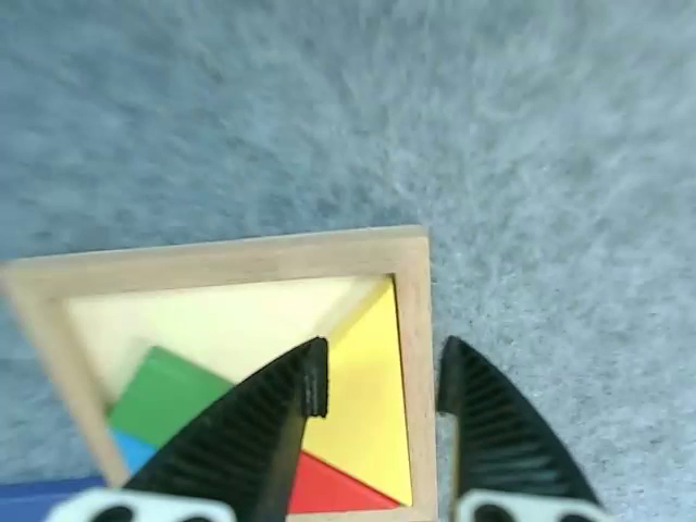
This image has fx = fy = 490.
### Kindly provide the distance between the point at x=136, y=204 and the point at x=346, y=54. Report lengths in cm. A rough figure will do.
7 cm

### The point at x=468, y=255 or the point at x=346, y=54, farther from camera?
The point at x=468, y=255

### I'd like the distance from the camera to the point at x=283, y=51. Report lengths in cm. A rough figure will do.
11 cm

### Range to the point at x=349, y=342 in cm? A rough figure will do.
15 cm

